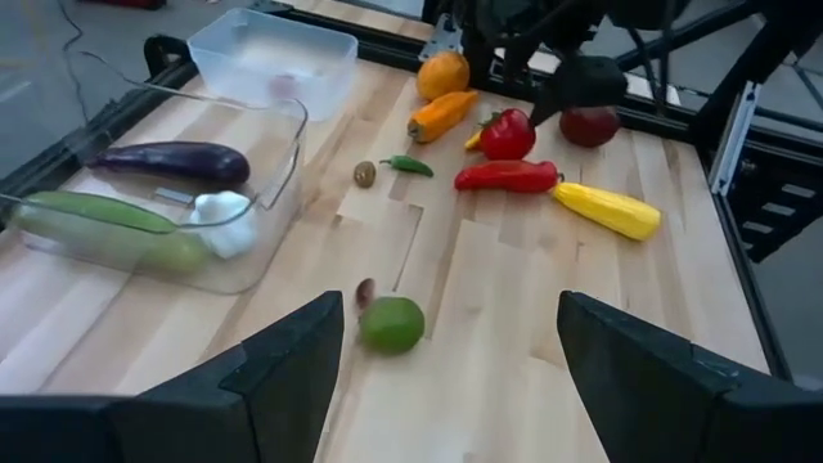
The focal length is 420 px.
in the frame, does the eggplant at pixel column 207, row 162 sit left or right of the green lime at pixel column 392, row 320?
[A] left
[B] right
A
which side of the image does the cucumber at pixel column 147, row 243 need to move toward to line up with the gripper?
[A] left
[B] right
B
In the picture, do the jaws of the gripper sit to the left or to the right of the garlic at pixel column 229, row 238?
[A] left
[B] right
B
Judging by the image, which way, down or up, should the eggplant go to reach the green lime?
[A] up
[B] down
B
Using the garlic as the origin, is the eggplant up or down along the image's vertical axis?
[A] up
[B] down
A
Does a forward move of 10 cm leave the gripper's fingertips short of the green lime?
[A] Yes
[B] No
A
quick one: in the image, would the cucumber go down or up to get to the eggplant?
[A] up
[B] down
A
